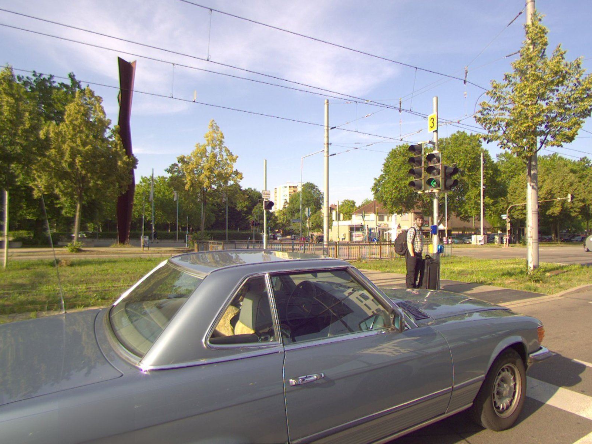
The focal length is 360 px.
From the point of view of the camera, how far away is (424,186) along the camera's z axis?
8.86 m

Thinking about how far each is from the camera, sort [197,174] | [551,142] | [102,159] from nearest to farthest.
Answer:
[551,142] < [102,159] < [197,174]

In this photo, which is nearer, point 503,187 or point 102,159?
point 102,159

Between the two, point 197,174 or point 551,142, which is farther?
point 197,174

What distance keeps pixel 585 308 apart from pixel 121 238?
36.4 meters

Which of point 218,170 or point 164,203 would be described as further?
point 164,203

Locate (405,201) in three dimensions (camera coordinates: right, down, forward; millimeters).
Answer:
(18194, -3340, 61288)

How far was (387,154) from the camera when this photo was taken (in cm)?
5490

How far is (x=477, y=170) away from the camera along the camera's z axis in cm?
5321

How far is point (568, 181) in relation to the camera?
5807cm

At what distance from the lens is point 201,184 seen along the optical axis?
1331 inches

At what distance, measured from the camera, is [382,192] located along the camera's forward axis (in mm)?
56397

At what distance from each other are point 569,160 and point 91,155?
3146 inches

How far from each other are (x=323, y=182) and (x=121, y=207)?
23.5 meters

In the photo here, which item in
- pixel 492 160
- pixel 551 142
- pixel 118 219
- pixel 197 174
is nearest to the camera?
pixel 551 142

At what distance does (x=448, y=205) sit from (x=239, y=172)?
37.7 m

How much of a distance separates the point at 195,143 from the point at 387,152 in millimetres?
40607

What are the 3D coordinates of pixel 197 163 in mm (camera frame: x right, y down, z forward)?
(-8167, -4608, 29918)

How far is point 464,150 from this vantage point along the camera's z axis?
5212cm

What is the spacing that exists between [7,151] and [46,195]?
946 inches

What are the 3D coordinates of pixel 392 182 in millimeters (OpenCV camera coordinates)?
(13890, -5489, 53424)

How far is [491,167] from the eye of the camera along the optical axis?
6018cm

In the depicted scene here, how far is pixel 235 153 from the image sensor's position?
31540 mm
